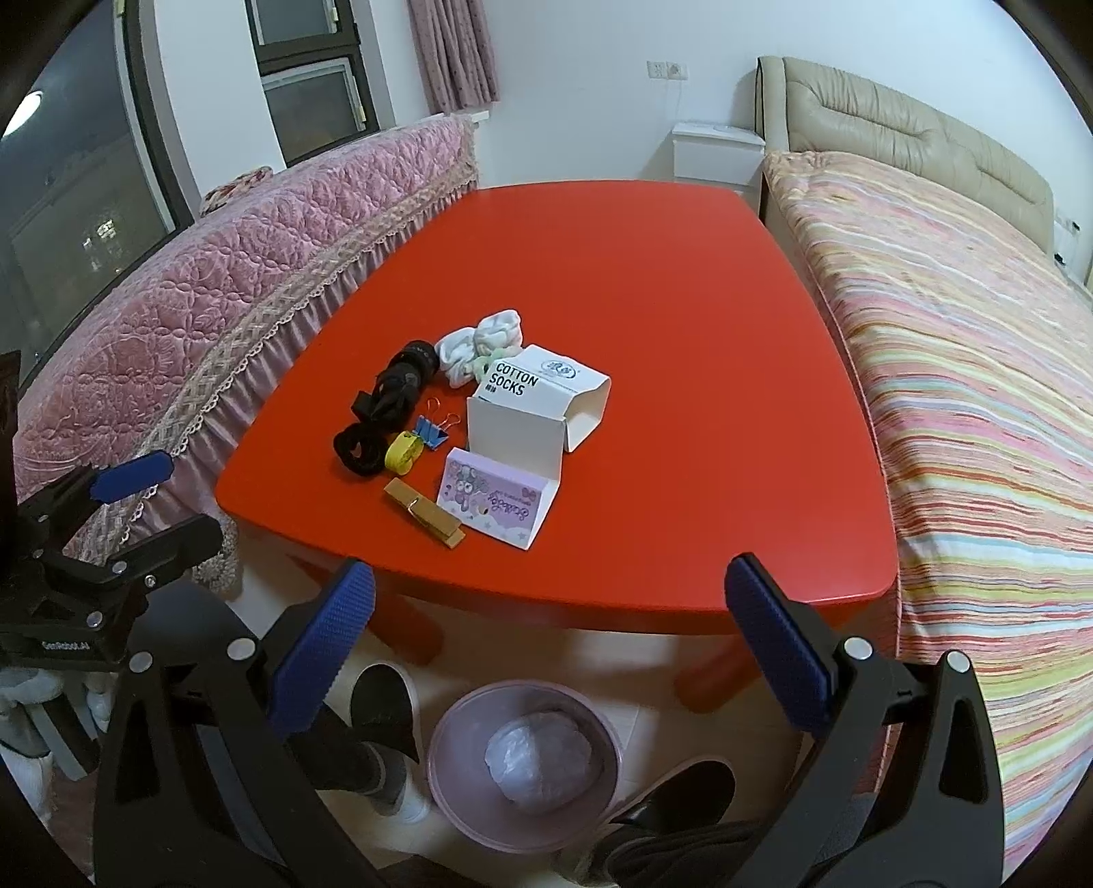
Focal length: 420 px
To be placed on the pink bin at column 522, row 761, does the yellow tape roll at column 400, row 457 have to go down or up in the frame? down
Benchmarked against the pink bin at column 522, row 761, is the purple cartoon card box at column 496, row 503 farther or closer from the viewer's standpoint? closer
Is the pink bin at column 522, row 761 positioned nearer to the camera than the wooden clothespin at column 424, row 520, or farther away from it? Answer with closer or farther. farther
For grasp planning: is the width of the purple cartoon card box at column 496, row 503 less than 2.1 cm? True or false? false
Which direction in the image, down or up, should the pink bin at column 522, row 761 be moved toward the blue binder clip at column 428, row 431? up
